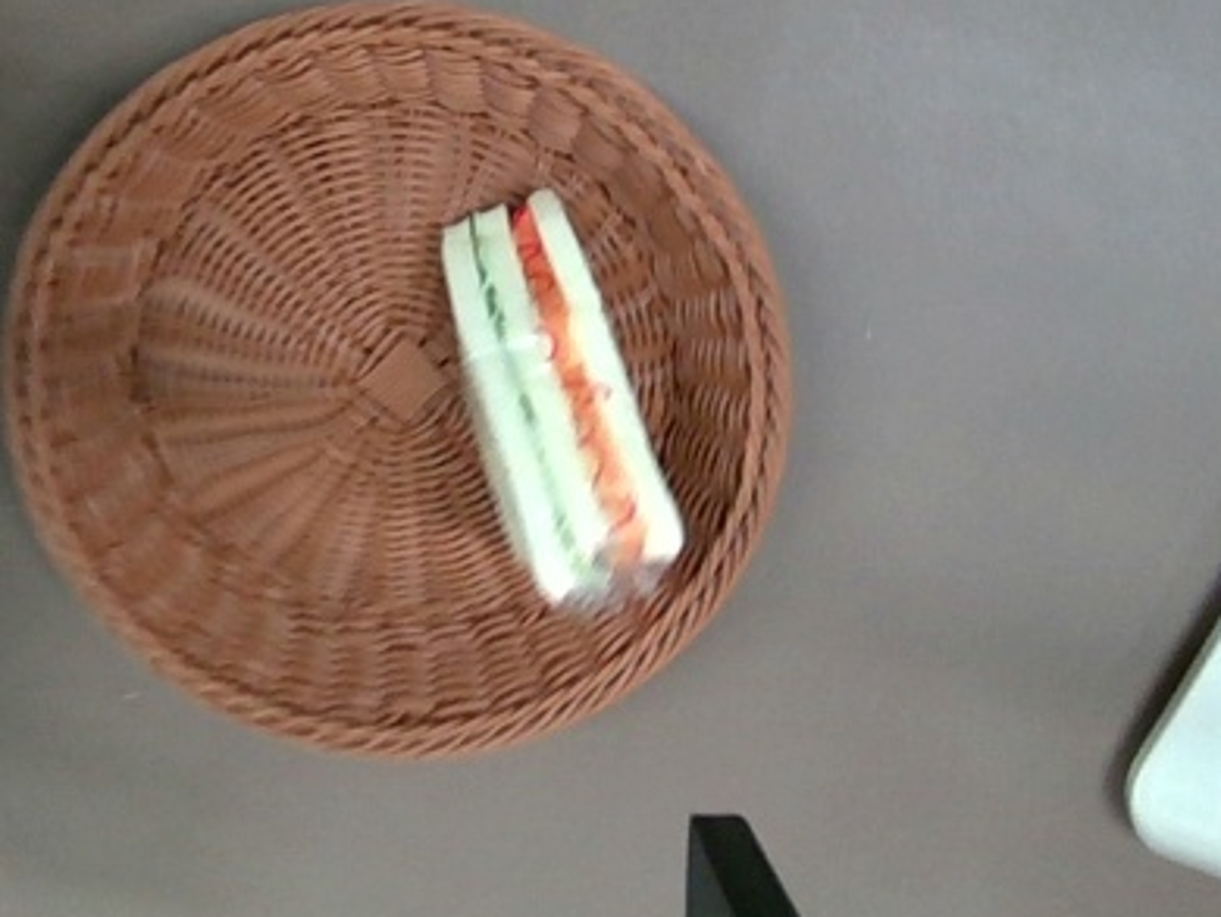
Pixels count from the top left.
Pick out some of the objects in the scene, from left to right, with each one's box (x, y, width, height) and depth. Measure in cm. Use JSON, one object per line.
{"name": "brown wicker basket", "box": [3, 3, 789, 754], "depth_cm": 49.2}
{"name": "wrapped sandwich", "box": [441, 191, 242, 416], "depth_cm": 39.2}

